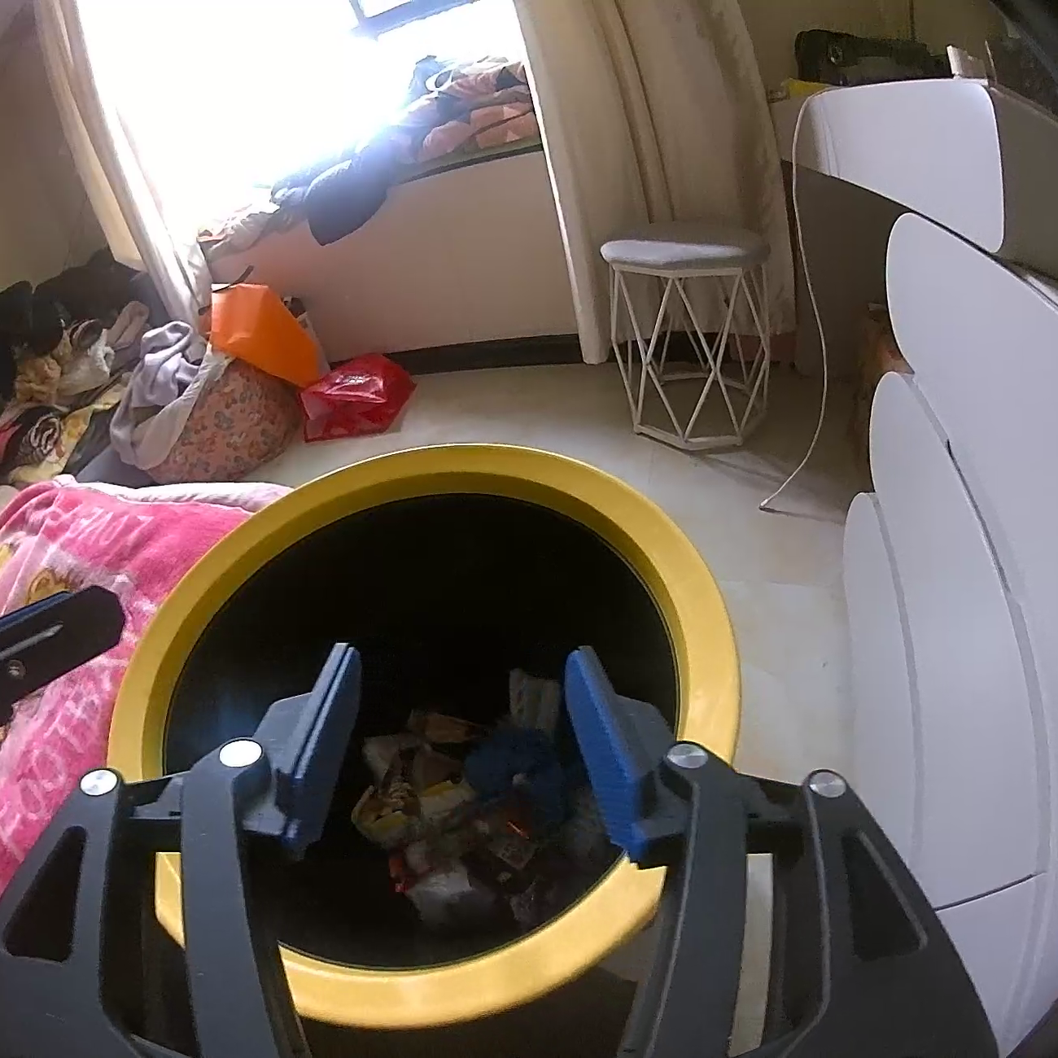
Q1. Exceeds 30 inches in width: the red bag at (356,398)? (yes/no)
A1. no

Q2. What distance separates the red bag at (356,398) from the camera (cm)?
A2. 143.4 centimeters

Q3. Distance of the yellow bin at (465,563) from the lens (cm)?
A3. 29.1 centimeters

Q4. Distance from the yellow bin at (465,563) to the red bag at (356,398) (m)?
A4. 1.261 meters

